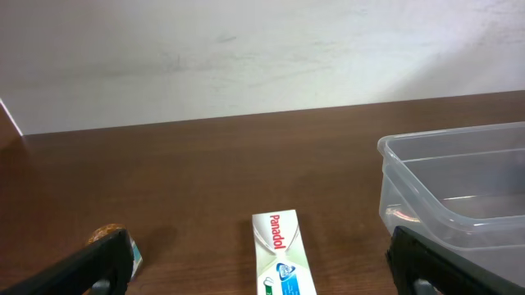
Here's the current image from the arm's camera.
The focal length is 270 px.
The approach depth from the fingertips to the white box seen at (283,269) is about 9.7 cm.
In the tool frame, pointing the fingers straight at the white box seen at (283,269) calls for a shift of 1.9 cm right and 13.2 cm down.
